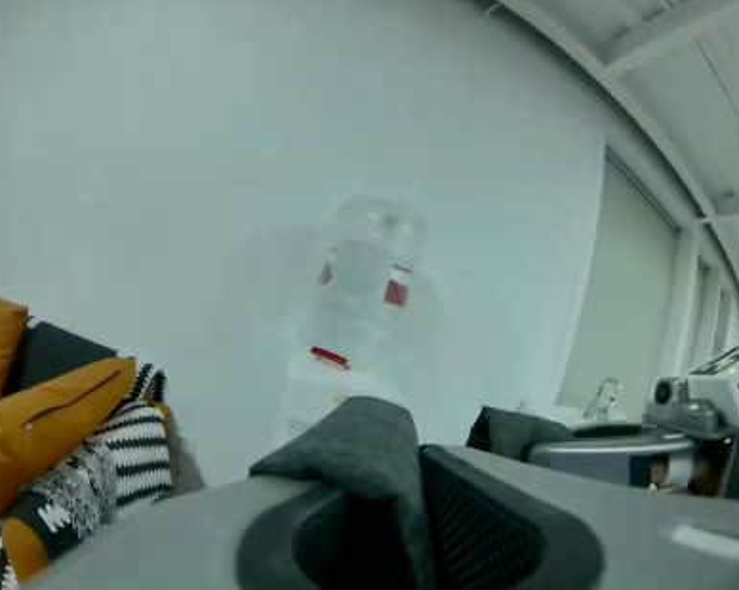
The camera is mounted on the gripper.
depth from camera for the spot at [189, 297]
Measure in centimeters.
88.2 centimeters.
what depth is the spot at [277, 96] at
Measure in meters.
0.925 meters.
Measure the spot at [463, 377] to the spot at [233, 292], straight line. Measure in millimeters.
907 millimeters.
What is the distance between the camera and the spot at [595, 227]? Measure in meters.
1.272 meters.
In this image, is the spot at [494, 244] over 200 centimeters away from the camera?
Nope.
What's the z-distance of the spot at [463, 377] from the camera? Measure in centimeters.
108.8 centimeters.
